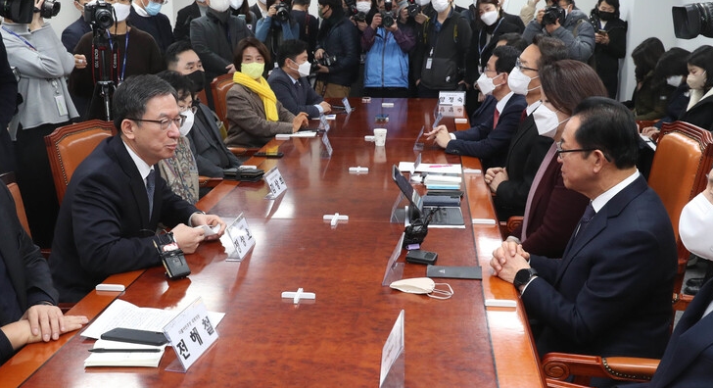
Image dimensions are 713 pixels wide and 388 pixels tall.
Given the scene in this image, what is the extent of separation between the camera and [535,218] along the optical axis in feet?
9.35

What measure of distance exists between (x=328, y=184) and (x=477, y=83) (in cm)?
160

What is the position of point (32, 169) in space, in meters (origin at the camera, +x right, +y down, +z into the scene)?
(-1.78, -0.13, 3.80)

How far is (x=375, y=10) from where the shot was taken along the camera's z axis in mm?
7939

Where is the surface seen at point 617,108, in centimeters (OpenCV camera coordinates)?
(80, -26, 218)

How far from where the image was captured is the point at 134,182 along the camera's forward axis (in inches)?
95.7

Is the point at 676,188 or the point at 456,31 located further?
the point at 456,31

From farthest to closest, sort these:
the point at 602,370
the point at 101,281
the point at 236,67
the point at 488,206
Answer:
the point at 236,67
the point at 488,206
the point at 101,281
the point at 602,370

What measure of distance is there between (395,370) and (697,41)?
6.44 m

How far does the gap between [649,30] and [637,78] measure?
1645 millimetres

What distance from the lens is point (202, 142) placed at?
4084mm

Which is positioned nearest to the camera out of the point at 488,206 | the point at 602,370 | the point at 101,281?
the point at 602,370

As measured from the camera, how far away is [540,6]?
10.0 metres

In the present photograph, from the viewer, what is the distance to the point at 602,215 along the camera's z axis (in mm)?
2088

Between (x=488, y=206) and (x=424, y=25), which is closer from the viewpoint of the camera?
(x=488, y=206)

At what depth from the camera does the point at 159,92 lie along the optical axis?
8.21 ft

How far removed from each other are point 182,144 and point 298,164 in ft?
2.20

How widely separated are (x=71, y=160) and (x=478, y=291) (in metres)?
1.82

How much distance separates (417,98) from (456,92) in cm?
74

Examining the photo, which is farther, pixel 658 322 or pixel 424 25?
pixel 424 25

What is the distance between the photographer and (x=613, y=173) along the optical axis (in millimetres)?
2147

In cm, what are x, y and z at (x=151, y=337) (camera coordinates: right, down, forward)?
(-49, 35, 166)

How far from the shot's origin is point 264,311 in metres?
1.92
